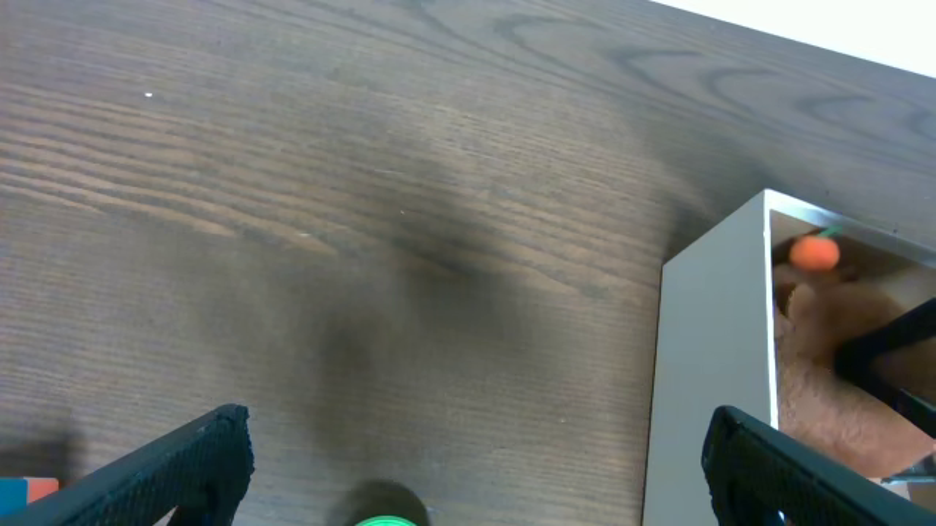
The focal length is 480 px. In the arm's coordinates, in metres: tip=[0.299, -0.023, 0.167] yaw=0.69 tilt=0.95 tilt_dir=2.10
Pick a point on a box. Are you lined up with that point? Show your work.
Box: pixel (714, 382)
Spot straight below the gripper: (395, 479)
Offset right in the picture ≈ 0.153 m
Offset up in the picture ≈ 0.045 m
Picture right, in the arm's axes = (cos(yaw), sin(yaw)) = (cos(0.69), sin(0.69)) = (0.771, 0.637)
Picture up, in the arm's axes = (-sin(yaw), cos(yaw)) = (-0.637, 0.771)
Move = offset right * picture right + offset up * picture up = 0.153 * (0.771, 0.637) + 0.045 * (-0.637, 0.771) = (0.089, 0.132) m
Target = tip + move = (0.299, -0.023) + (0.089, 0.132) = (0.388, 0.109) m
Distance to move = sqrt(0.089^2 + 0.132^2) = 0.159 m
Lined up (within 0.02 m)? 0.159 >= 0.02, so no
